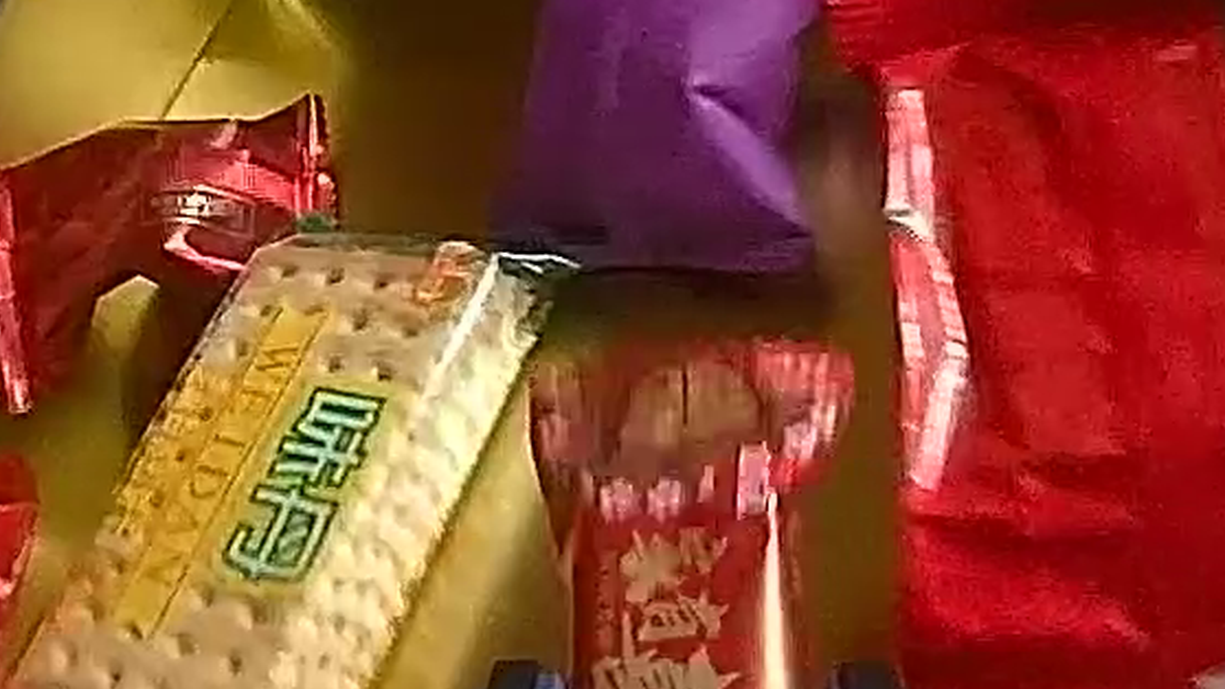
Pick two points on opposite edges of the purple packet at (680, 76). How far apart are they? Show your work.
True size: about 4.2 cm
Edge pixels: (529, 54), (800, 94)
Size in pixels = sqrt((800 - 529)^2 + (94 - 54)^2) = 274 px
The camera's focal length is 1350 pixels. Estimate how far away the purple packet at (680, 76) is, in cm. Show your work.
Depth = focal length * true size / size in pixels = 1350 * 4.2 / 274 = 20.7 cm
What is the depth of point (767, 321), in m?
0.202
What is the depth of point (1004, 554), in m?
0.159
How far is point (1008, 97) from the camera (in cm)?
18.9
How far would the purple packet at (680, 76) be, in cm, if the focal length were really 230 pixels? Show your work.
Depth = focal length * true size / size in pixels = 230 * 4.2 / 274 = 3.5 cm
